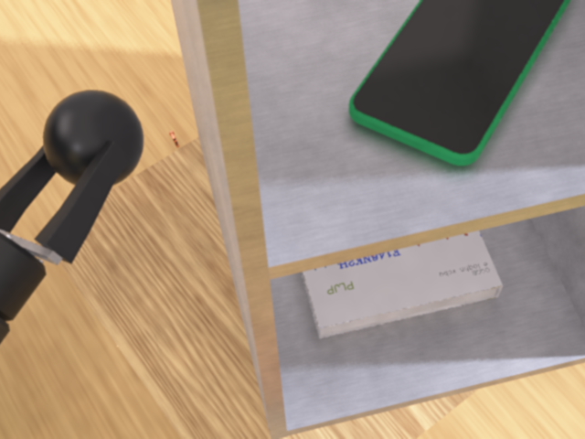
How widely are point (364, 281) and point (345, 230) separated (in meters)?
0.242

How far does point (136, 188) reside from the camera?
706mm

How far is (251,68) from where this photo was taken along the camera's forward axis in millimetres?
436

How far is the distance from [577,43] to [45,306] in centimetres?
43.9

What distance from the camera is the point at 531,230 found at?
0.659m

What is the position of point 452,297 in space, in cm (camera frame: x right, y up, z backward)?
(11.8, -5.8, -60.9)

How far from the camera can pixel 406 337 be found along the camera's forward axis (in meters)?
0.613

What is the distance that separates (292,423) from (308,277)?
109 mm

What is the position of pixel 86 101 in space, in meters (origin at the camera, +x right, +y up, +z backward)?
(-0.136, 0.078, -0.534)

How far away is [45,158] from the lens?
22.57 inches

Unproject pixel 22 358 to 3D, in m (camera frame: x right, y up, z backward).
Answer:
(-0.210, -0.108, -0.626)

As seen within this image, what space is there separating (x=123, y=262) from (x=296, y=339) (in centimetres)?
16.1

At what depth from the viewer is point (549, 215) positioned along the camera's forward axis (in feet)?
2.059

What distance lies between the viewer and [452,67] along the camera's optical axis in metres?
0.421

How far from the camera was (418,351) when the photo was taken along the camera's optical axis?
607mm

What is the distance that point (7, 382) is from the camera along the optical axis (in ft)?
2.018
